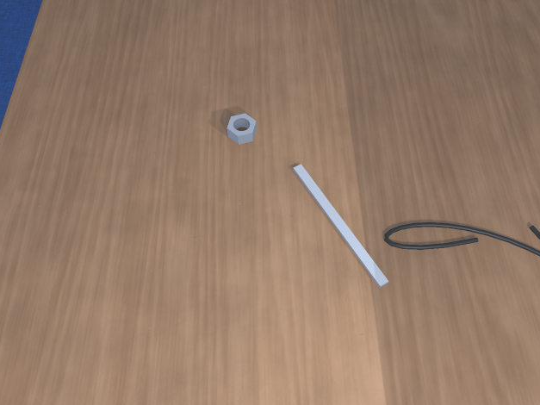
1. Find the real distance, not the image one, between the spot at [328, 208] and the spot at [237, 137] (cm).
14.1
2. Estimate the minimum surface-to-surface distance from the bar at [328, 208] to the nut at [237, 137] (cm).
6.5
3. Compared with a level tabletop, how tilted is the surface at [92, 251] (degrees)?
0
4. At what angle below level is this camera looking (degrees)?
59
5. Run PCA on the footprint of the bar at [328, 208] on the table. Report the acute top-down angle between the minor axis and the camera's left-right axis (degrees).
30
